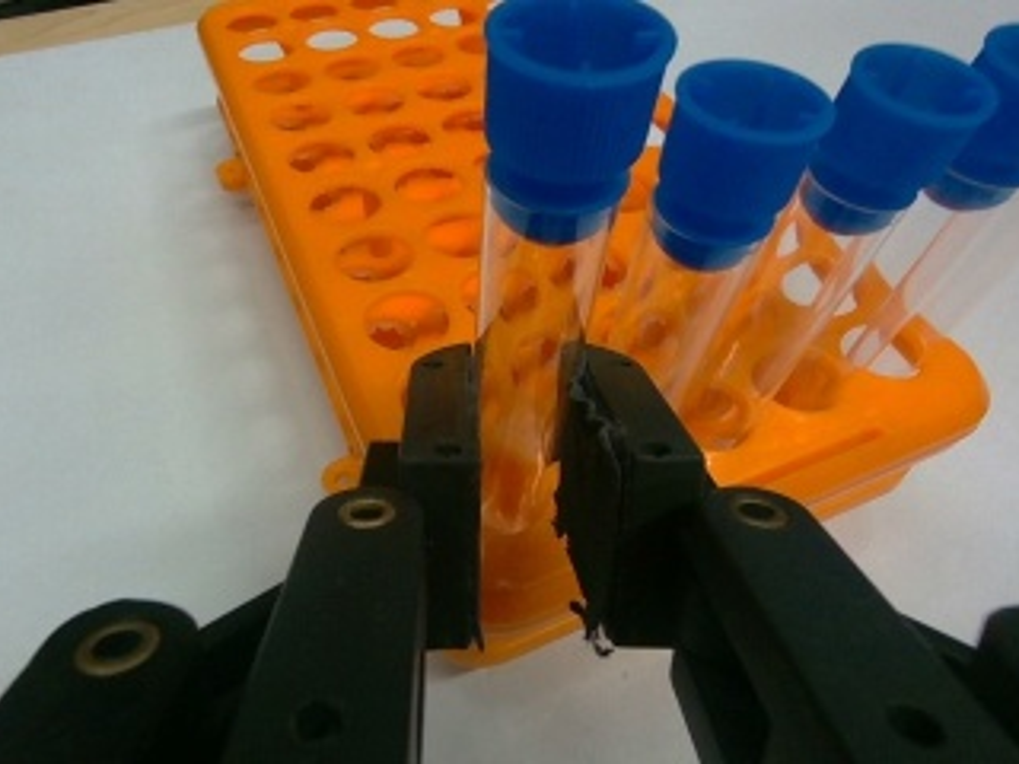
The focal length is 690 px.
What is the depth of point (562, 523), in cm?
9.5
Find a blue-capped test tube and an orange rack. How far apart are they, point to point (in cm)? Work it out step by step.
Blue-capped test tube: pixel (749, 128), depth: about 6.8 cm
Orange rack: pixel (348, 74), depth: about 22.4 cm
Offset across the image: about 9.9 cm
Depth offset = 22.4 - 6.8 = 15.6 cm
Total distance = sqrt(offset across the image^2 + depth offset^2) = sqrt(9.9^2 + 15.6^2) = 18.5 cm
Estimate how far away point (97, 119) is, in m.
0.292
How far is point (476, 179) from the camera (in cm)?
18.5
